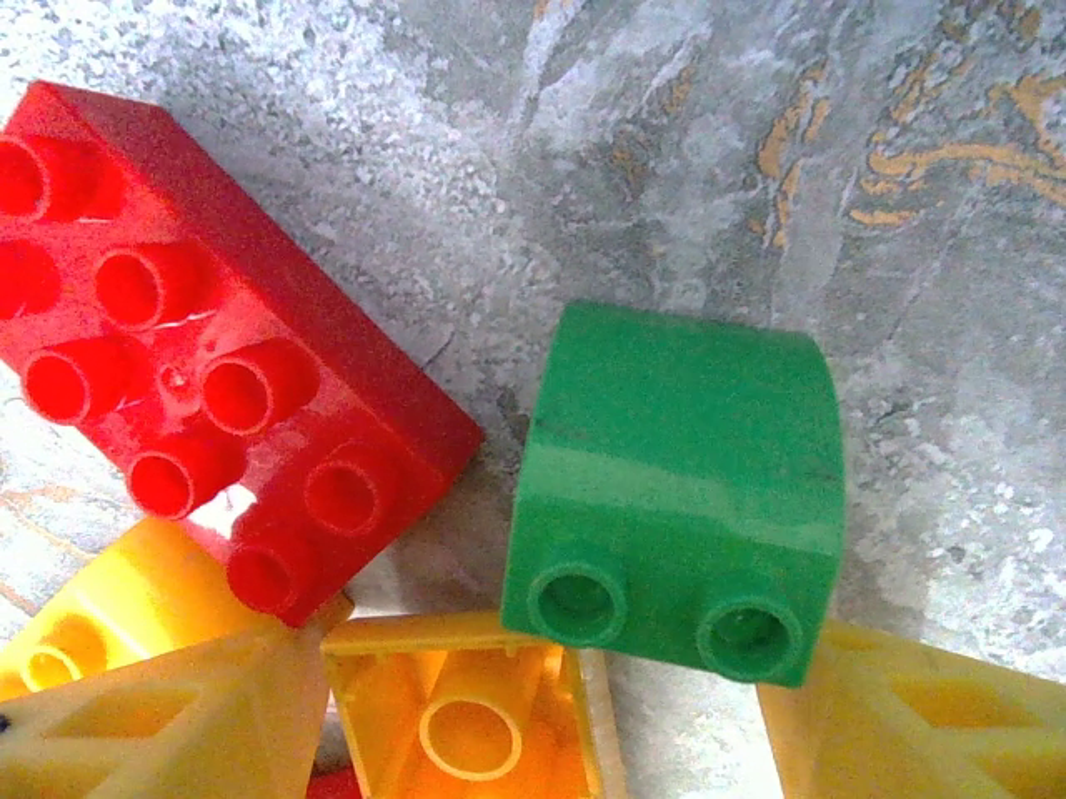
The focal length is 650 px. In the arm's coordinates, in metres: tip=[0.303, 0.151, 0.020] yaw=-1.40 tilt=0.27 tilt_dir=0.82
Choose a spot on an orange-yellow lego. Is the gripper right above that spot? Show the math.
Orange-yellow lego: at (460, 708)
Going straight down, the gripper lands at: (542, 646)
Gap right in the picture ≈ -0.010 m
Gap up in the picture ≈ -0.002 m
Picture right, in the arm's axes = (cos(yaw), sin(yaw)) = (cos(-1.40), sin(-1.40)) = (0.170, -0.985)
Picture up, in the arm's axes = (-sin(yaw), cos(yaw)) = (0.985, 0.170)
Move = gap right × picture right + gap up × picture up = -0.010 × (0.170, -0.985) + (-0.002) × (0.985, 0.170) = (-0.004, 0.010) m
Goal = tip + move = (0.303, 0.151) + (-0.004, 0.010) = (0.299, 0.161) m
Length of the move = √((-0.004)² + 0.010²) = 0.011 m
Lined up (within 0.02 m)? 0.011 < 0.02, so yes
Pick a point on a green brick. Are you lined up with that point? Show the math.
Green brick: at (678, 528)
Going straight down, the gripper lands at: (542, 646)
Gap right in the picture ≈ 0.017 m
Gap up in the picture ≈ 0.029 m
Picture right, in the arm's axes = (cos(yaw), sin(yaw)) = (cos(-1.40), sin(-1.40)) = (0.170, -0.985)
Picture up, in the arm's axes = (-sin(yaw), cos(yaw)) = (0.985, 0.170)
Move = gap right × picture right + gap up × picture up = 0.017 × (0.170, -0.985) + 0.029 × (0.985, 0.170) = (0.031, -0.012) m
Goal = tip + move = (0.303, 0.151) + (0.031, -0.012) = (0.334, 0.139) m
Length of the move = √(0.031² + (-0.012)²) = 0.033 m
Lined up (within 0.02 m)? 0.033 ≥ 0.02, so no
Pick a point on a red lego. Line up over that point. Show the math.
Red lego: at (172, 328)
Going straight down, the gripper lands at: (542, 646)
Gap right in the picture ≈ -0.041 m
Gap up in the picture ≈ 0.048 m
Picture right, in the arm's axes = (cos(yaw), sin(yaw)) = (cos(-1.40), sin(-1.40)) = (0.170, -0.985)
Picture up, in the arm's axes = (-sin(yaw), cos(yaw)) = (0.985, 0.170)
Move = gap right × picture right + gap up × picture up = -0.041 × (0.170, -0.985) + 0.048 × (0.985, 0.170) = (0.040, 0.049) m
Goal = tip + move = (0.303, 0.151) + (0.040, 0.049) = (0.343, 0.200) m
Length of the move = √(0.040² + 0.049²) = 0.063 m
Lined up before the move (within 0.02 m)? 0.063 ≥ 0.02, so no
